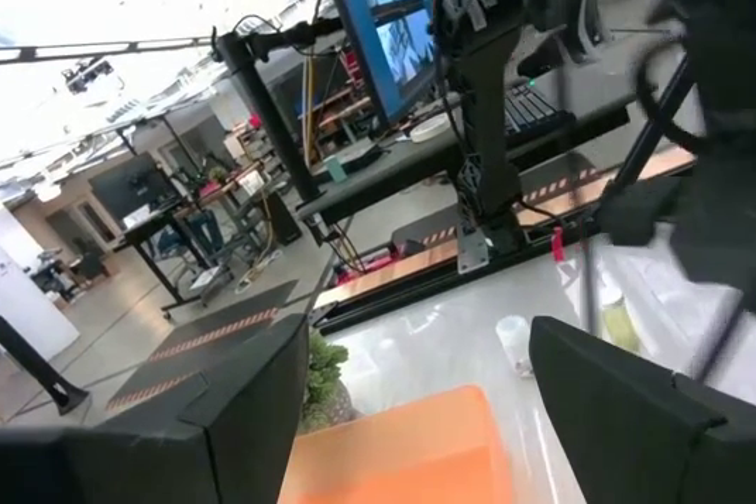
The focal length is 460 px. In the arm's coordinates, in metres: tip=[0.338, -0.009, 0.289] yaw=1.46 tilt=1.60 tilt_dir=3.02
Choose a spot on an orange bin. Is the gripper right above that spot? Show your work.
Orange bin: at (419, 453)
Going straight down, the gripper lands: below the image
Offset right in the image ~ -0.093 m
Offset up in the image ~ 0.263 m
Image right, in the arm's axes = (cos(yaw), sin(yaw)) = (cos(1.46), sin(1.46)) = (0.111, 0.994)
Image up, in the arm's axes = (-sin(yaw), cos(yaw)) = (-0.994, 0.111)
Move = offset right * image right + offset up * image up = -0.093 * (0.111, 0.994) + 0.263 * (-0.994, 0.111) = (-0.272, -0.063) m
New position = tip + move = (0.338, -0.009) + (-0.272, -0.063) = (0.066, -0.072) m
Length of the move = sqrt((-0.272)**2 + (-0.063)**2) = 0.279 m
Lined up (within 0.02 m)? 0.279 >= 0.02, so no
